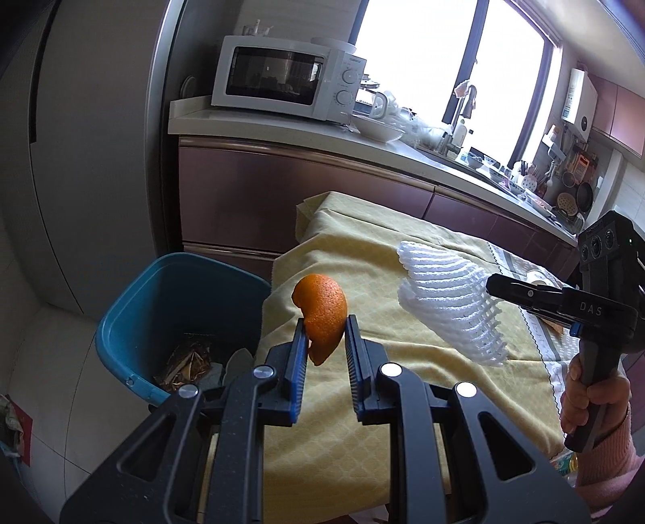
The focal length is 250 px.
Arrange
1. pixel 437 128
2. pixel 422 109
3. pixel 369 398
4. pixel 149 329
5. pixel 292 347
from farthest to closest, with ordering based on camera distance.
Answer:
pixel 422 109
pixel 437 128
pixel 149 329
pixel 292 347
pixel 369 398

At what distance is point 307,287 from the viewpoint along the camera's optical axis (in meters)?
0.12

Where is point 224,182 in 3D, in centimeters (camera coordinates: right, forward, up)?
(-25.7, 57.7, 20.0)

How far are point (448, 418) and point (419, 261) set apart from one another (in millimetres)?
111

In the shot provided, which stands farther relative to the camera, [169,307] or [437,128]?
[437,128]

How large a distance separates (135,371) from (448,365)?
0.38m

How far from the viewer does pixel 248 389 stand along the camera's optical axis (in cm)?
6.9

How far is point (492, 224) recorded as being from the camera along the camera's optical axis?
77.5 centimetres

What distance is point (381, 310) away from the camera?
24.9cm

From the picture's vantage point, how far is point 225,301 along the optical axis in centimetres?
34.1

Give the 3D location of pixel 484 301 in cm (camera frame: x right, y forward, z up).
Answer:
(12.9, 16.9, -3.3)

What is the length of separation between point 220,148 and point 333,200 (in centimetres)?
32.9

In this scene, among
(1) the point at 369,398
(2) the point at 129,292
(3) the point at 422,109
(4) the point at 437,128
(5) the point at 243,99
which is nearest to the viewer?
(1) the point at 369,398

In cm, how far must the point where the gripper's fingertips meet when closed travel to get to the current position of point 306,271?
13.9

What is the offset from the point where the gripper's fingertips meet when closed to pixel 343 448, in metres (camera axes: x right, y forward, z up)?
(0.013, 0.003, -0.094)

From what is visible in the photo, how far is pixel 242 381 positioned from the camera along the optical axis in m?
0.07

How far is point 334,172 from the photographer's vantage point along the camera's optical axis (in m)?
0.60

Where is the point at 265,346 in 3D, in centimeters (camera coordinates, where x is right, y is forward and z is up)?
(-5.2, 20.1, -7.4)

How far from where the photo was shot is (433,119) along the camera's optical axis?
1021mm

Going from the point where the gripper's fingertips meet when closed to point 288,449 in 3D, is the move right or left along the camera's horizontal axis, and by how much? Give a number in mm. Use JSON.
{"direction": "left", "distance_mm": 23}

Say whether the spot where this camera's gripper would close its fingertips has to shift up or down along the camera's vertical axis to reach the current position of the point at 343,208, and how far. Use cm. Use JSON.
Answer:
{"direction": "up", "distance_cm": 12.4}

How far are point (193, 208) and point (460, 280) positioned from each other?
2.166 feet

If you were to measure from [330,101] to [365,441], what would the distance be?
78.5cm

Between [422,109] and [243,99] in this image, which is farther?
[422,109]

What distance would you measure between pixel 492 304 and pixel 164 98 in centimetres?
70.3

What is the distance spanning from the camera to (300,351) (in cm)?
9.4

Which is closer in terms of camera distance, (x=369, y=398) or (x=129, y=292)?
(x=369, y=398)
